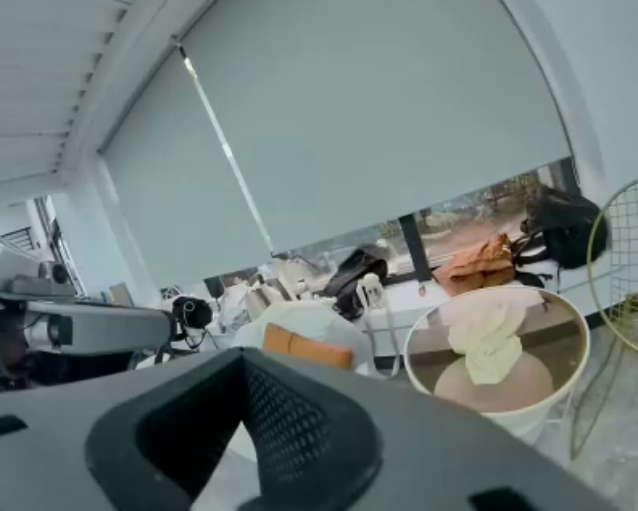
Please verify whether the lens is less than 2.2 metres from the point at (318, 15).
Answer: Yes.
What distance separates the point at (145, 31) from the camera? Use m. Tell me briefly.
Answer: Roughly 1.03 metres.
what is the distance from camera to the point at (202, 321) minus the distance to the point at (253, 220)
Use m. Tell me briefly.
Answer: Around 0.29 metres deeper.
Am I right that the point at (313, 123) is closer to the camera than the point at (79, 210), or not?
Answer: Yes.
Does the gap between the lens and the point at (200, 95) exceed 0.78 metres?
Answer: Yes.
